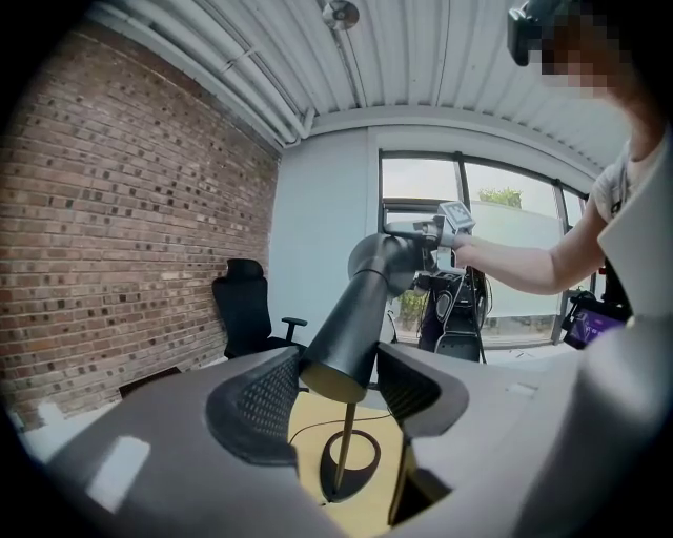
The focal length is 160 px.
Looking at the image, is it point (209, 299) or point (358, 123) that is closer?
point (209, 299)

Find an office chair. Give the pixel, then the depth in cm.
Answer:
(243, 306), 110.3 cm

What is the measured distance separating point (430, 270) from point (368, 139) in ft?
5.870

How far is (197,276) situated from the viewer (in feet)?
3.058

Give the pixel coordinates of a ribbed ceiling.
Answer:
(451,63)

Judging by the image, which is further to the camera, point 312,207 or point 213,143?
point 312,207

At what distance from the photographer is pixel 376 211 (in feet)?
4.703

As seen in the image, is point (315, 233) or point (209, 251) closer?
point (209, 251)

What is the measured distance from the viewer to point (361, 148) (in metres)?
1.456

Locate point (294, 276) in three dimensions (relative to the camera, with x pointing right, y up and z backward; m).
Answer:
(-0.440, -0.096, -1.639)

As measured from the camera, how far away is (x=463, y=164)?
1.310 metres

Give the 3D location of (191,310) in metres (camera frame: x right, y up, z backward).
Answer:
(-1.043, -0.309, -0.887)

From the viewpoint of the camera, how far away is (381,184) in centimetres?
158.2

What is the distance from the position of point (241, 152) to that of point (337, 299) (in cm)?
169.0

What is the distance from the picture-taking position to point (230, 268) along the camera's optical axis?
3.397 feet

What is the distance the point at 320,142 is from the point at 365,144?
54.0 centimetres

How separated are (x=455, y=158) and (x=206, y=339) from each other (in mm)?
3067

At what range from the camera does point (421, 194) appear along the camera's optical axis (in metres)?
1.544

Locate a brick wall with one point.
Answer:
[126, 209]

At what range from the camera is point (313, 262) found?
5.211ft
